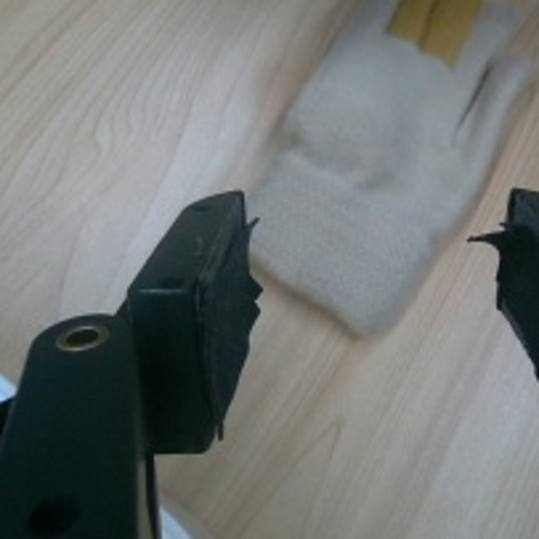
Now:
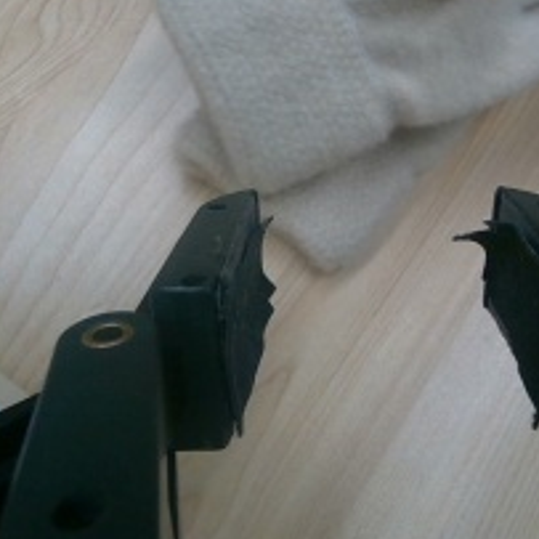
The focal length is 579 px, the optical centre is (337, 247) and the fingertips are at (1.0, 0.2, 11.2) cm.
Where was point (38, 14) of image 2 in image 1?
[94, 128]
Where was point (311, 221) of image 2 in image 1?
[347, 295]
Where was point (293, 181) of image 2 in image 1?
[326, 262]
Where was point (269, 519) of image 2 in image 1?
out of view
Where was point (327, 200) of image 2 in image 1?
[359, 274]
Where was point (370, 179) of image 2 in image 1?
[394, 252]
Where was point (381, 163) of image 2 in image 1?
[401, 237]
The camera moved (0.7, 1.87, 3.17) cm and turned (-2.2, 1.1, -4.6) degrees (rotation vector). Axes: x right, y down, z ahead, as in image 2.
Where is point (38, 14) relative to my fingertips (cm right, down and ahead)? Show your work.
Match in image 1: (94, 128)
Lens distortion: small
With the camera's turn undone = (94, 128) rotated by (2.2, -1.1, 4.6) degrees = (90, 84)
Disparity in y = 84 - 14 = 70 px
Pixels from centre = 84 - 247 = -163 px
Depth = (focal length · move down - pixels from centre · move ahead) / disparity = (579 · 1.87 - (-163) · 3.17) / 70 = (1082.73 - (-516.71)) / 70 = 1599.44 / 70 = 22.8 cm
Right of the camera ≈ -11.9 cm
Down from the camera ≈ -9.3 cm
From the fingertips = (right, down, depth) - fingertips = (-11.9, -9.3, 22.8) - (1.0, 0.2, 11.2) = (-12.9, -9.5, 11.6) cm
If I closed now, would that point be between the fingertips? no
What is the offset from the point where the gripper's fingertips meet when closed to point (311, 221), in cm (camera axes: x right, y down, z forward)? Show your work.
Match in image 1: (347, 295)
Lens distortion: small
With the camera's turn undone = (347, 295) rotated by (2.2, -1.1, 4.6) degrees = (333, 273)
Disparity in y = 273 - 221 = 52 px
Pixels from centre = 273 - 247 = 26 px
Depth = (focal length · move down - pixels from centre · move ahead) / disparity = (579 · 1.87 - 26 · 3.17) / 52 = (1082.73 - 82.42) / 52 = 1000.31 / 52 = 19.2 cm
Right of the camera = (x - centre x) · depth / focal length = (311 - 337) · 19.2 / 579 = -0.9 cm
Down from the camera = (y - centre y) · depth / focal length = (221 - 247) · 19.2 / 579 = -0.9 cm
From the fingertips = (right, down, depth) - fingertips = (-0.9, -0.9, 19.2) - (1.0, 0.2, 11.2) = (-1.9, -1.1, 8.0) cm
If I closed now, would that point be between the fingertips? no
